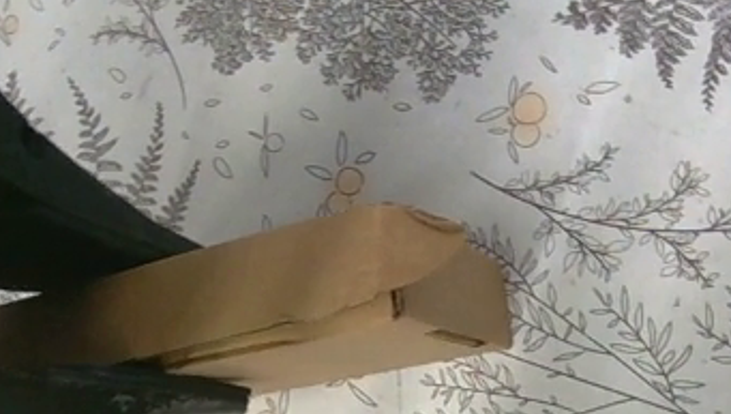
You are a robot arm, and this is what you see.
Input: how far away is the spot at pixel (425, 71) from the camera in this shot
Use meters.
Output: 0.296
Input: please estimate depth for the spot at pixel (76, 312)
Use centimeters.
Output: 22.3
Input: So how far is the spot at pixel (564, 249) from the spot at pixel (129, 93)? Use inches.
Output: 6.7
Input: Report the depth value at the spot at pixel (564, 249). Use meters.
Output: 0.267
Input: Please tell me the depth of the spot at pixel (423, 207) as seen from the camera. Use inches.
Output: 11.3
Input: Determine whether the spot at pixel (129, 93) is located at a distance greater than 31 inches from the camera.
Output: no
